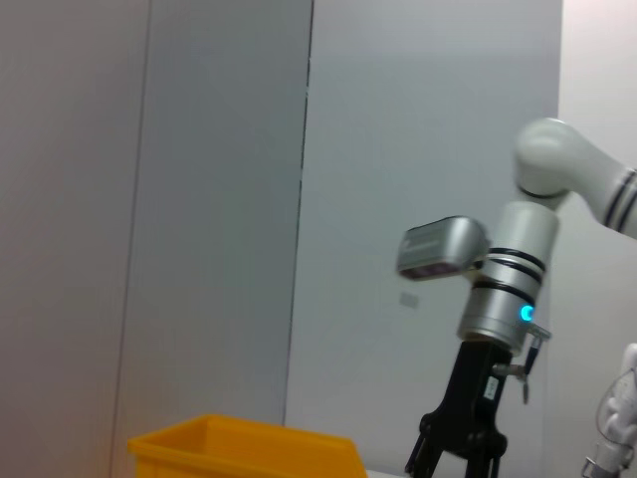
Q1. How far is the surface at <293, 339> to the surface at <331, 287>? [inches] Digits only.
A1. 4.3

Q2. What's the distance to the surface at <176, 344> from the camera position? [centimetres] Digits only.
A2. 72.9

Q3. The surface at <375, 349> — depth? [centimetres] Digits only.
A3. 95.6

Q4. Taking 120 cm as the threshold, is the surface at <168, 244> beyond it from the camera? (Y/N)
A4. N.

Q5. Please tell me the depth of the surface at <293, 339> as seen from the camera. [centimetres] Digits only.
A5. 100.6

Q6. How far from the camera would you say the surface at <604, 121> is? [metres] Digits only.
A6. 2.204

